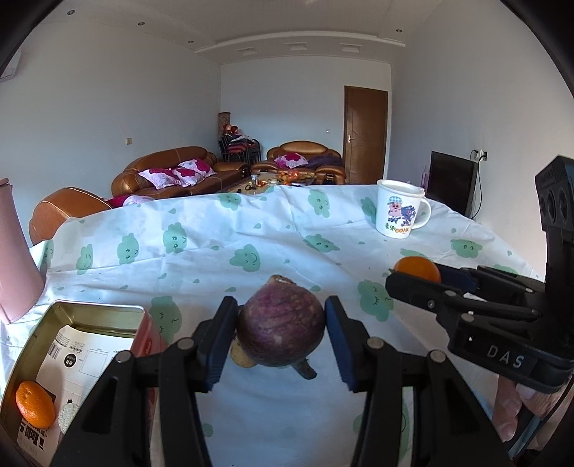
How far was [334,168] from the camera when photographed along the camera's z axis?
332.5cm

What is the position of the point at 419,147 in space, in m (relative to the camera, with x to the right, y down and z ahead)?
(2.078, -1.479, 2.565)

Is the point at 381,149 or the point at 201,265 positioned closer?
the point at 201,265

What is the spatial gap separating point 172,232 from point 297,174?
78.94 inches

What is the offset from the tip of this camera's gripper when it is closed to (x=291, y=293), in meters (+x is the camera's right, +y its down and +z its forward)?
(0.006, -0.011, -0.020)

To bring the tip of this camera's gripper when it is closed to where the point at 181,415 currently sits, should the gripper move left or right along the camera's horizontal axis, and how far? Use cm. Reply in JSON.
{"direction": "left", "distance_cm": 2.7}

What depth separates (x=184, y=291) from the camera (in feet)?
0.808

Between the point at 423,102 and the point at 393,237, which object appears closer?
the point at 393,237

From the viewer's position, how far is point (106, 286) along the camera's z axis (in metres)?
0.242

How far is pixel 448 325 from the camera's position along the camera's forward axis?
0.081 m

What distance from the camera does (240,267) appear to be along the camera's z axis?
0.983 feet

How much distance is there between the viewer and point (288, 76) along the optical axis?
11.261ft

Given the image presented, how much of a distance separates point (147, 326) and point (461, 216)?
1.788 feet

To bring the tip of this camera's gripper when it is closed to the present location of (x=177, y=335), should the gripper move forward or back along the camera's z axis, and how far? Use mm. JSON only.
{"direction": "forward", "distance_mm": 58}

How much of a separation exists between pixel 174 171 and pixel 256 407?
2786 millimetres

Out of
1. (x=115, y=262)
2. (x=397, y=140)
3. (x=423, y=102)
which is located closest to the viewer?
(x=115, y=262)

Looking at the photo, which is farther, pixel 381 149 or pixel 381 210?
pixel 381 149

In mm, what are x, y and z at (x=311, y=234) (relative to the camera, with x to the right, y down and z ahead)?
(54, -21, 389)

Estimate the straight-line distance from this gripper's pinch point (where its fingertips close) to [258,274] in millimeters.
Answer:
157

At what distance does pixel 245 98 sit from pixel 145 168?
9.254ft

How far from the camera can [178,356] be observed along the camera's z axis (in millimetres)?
67

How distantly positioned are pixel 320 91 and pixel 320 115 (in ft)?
1.735

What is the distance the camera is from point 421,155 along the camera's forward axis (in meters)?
2.554

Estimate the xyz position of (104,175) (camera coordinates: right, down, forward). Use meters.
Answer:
(-2.057, -0.821, 1.846)

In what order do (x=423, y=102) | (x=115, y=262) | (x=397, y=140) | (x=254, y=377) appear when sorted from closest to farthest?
(x=254, y=377) → (x=115, y=262) → (x=423, y=102) → (x=397, y=140)

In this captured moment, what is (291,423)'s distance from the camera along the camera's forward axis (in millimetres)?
119

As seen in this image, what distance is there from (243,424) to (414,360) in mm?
125
